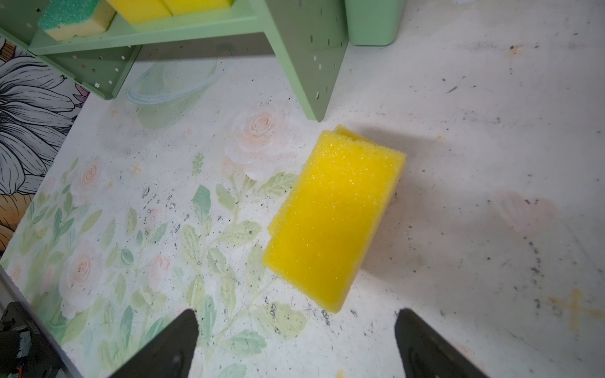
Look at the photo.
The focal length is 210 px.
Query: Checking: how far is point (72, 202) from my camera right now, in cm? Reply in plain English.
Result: Relative to the camera, point (72, 202) sits at a depth of 41.5 cm.
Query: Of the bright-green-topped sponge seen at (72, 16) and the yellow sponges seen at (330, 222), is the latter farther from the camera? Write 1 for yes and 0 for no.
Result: 0
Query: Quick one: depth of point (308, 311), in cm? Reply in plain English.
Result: The estimated depth of point (308, 311) from the camera is 20.7 cm.
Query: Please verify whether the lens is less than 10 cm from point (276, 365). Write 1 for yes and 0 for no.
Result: 0
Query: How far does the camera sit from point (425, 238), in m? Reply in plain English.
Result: The depth of point (425, 238) is 0.189 m.
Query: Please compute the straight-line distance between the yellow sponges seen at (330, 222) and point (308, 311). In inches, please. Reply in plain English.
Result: A straight line from the yellow sponges seen at (330, 222) to point (308, 311) would be 4.0 in long.
